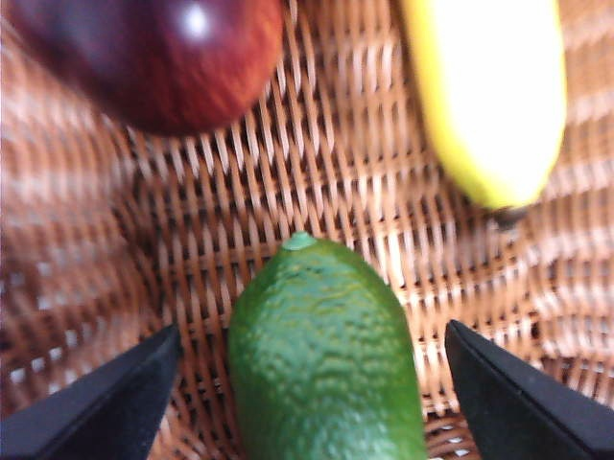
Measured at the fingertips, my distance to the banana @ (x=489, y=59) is 0.092 m.
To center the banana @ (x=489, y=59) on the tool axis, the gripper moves 0.049 m right and 0.073 m up.
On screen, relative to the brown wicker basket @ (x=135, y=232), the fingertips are lower.
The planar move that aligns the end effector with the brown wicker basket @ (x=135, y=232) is 0.062 m left and 0.018 m up.
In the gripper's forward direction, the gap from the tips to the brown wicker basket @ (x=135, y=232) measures 0.035 m.
